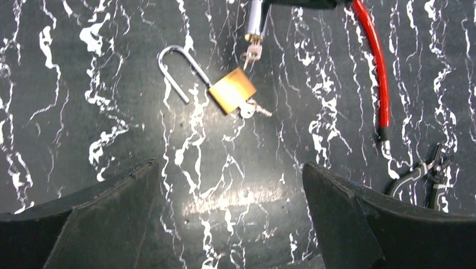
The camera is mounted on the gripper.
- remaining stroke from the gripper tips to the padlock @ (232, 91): 18.9 centimetres
